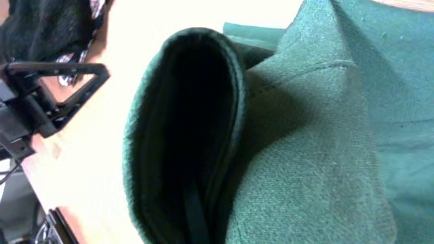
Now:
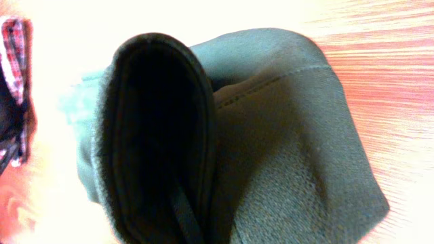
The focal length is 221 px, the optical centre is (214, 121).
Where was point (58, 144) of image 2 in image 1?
[126, 84]
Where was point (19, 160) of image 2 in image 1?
[68, 80]
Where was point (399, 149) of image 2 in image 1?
out of view
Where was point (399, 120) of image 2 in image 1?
out of view
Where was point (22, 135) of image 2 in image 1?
[81, 54]
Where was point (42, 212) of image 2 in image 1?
[74, 145]
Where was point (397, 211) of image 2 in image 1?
out of view
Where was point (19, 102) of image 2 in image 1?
[93, 15]
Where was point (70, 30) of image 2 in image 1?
out of view
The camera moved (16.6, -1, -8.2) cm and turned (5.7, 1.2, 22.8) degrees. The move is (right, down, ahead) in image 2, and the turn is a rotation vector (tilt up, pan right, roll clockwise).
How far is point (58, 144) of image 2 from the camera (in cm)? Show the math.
In image 1: (126, 84)
Lens distortion: small
Corrected for the turn = (126, 84) rotated by (-5.7, -1.2, -22.8) degrees = (118, 143)
Shift in x = 118 - 58 = 60 px
Pixels from centre = 118 - 214 = -96 px
Depth = (focal length * move right - pixels from centre * move ahead) / shift = (221 * 16.6 - (-96) * (-8.2)) / 60 = (3668.6 - 787.2) / 60 = 2881.4 / 60 = 48.0 cm
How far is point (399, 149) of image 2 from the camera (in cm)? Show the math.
In image 1: out of view, so can't triangulate
Depth by eye ≈ 16.9 cm
